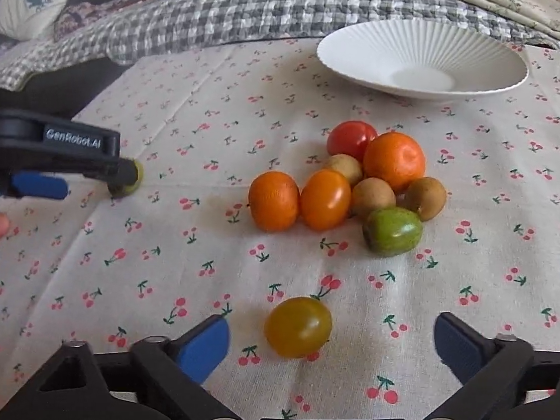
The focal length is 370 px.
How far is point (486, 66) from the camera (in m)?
0.35
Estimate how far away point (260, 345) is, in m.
0.18
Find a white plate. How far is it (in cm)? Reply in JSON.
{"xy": [483, 57], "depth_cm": 35.8}
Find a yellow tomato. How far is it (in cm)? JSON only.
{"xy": [298, 326], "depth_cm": 16.5}
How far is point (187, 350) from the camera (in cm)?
9.4
